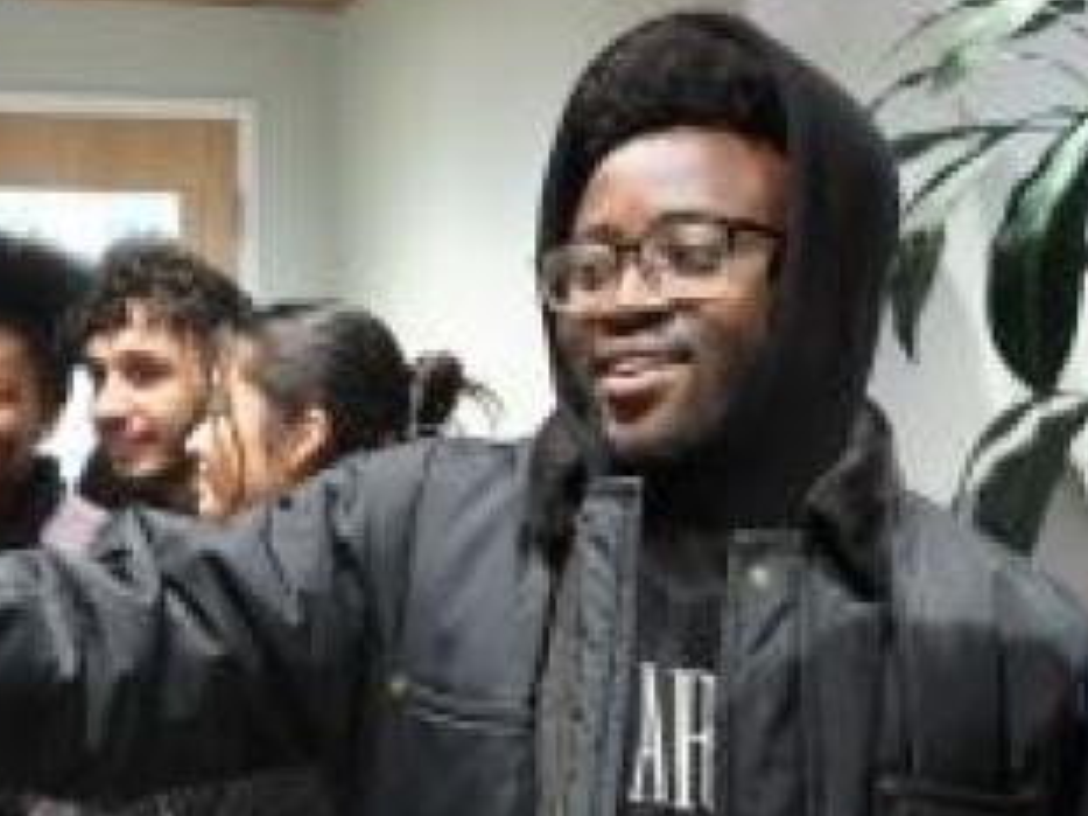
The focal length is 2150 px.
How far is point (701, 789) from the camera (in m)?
1.200
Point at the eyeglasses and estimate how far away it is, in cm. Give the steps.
Position in the image: (652, 257)
Opposite edges: (540, 285), (781, 232)
Size in pixels = √((781 − 540)² + (285 − 232)²) = 247 px
True size ≈ 14.5 cm
Distance = focal length × true size / size in pixels = 2150 × 14.5 / 247 = 126.2 cm
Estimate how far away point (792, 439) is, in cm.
127.1
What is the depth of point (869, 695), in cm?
119.9
